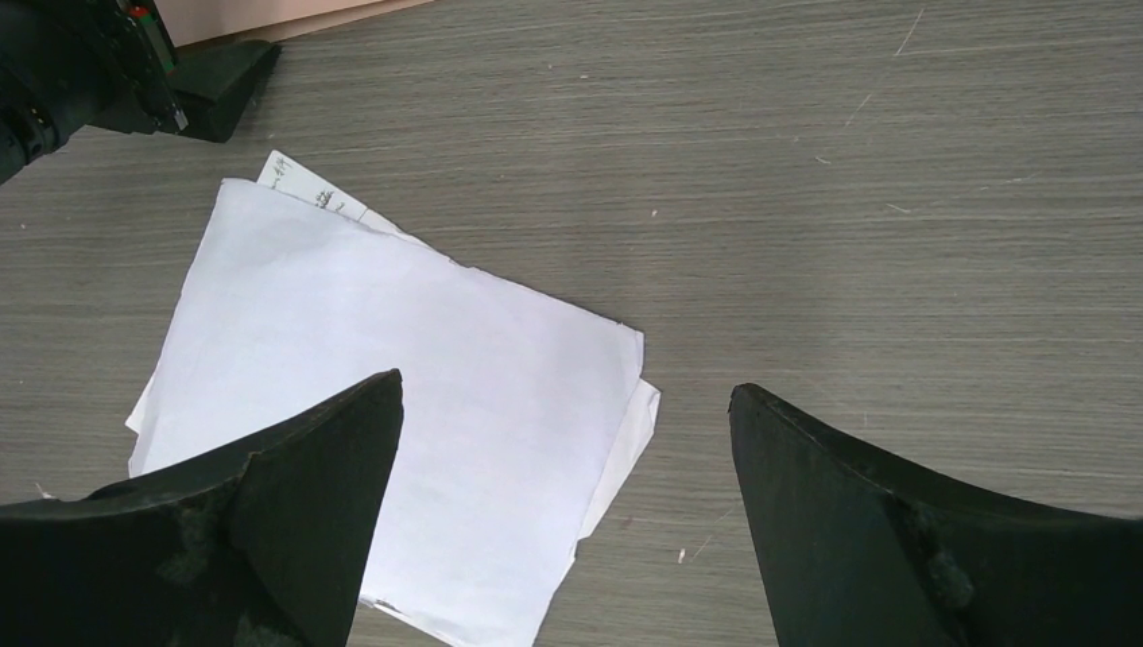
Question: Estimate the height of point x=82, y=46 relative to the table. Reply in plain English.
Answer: Measured up from the table, point x=82, y=46 is at 10.7 cm.

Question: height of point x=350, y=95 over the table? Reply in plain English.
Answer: Measured up from the table, point x=350, y=95 is at 0.0 cm.

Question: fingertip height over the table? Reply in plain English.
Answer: The fingertips are 18.9 cm off the table.

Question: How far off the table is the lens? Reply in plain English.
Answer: The camera is 33.7 cm above the table.

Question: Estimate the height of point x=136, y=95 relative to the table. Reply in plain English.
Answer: Measured up from the table, point x=136, y=95 is at 8.4 cm.

